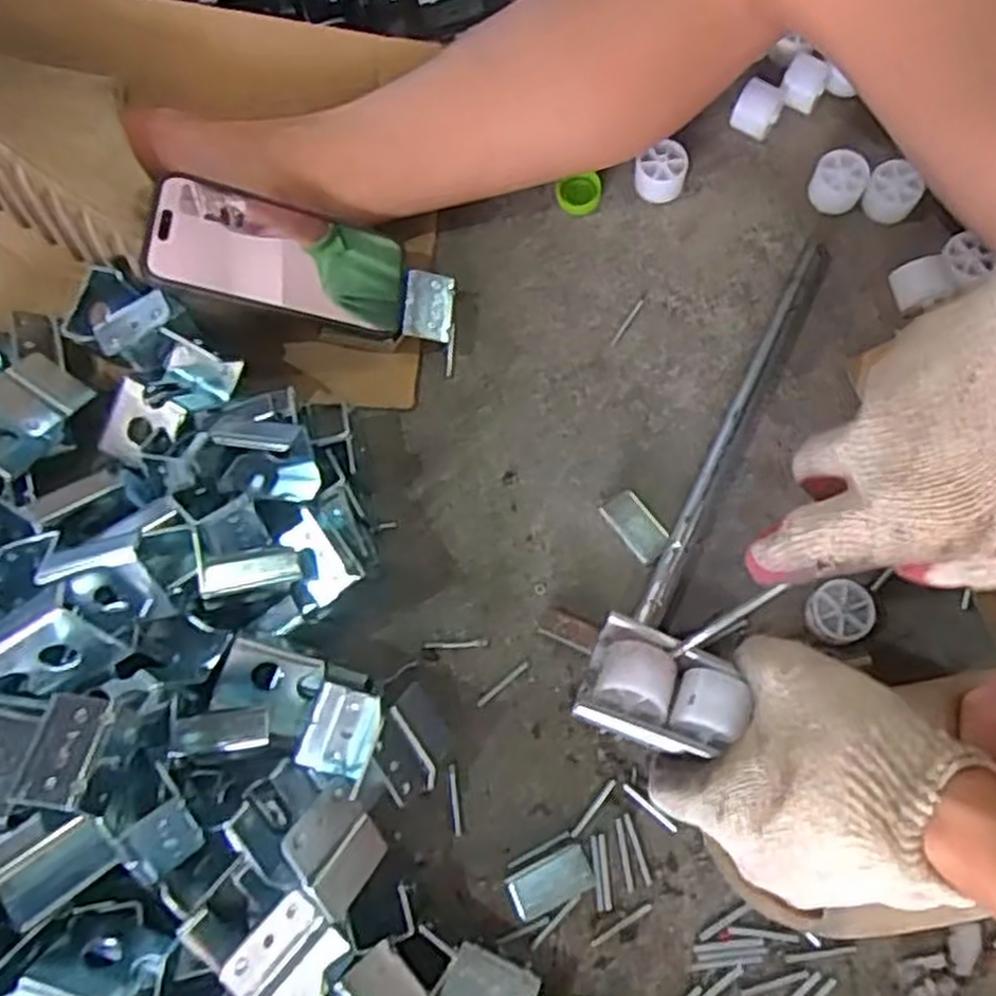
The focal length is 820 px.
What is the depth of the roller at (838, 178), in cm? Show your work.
Edges: (838, 148), (837, 216)
True size ≈ 4.6 cm
Apparent size = √((838 − 837)² + (216 − 148)²) = 68 px
Depth = focal length × true size ÷ apparent size = 820 × 4.6 ÷ 68 = 55.5 cm
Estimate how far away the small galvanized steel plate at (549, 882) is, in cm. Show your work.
Edges: (512, 905), (589, 862)
True size ≈ 4.8 cm
Apparent size = √((589 − 512)² + (905 − 862)²) = 88 px
Depth = focal length × true size ÷ apparent size = 820 × 4.8 ÷ 88 = 44.7 cm
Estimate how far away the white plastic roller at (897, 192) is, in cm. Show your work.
Edges: (893, 159), (893, 225)
True size ≈ 4.4 cm
Apparent size = 225 − 159 = 66 px
Depth = focal length × true size ÷ apparent size = 820 × 4.4 ÷ 66 = 54.7 cm
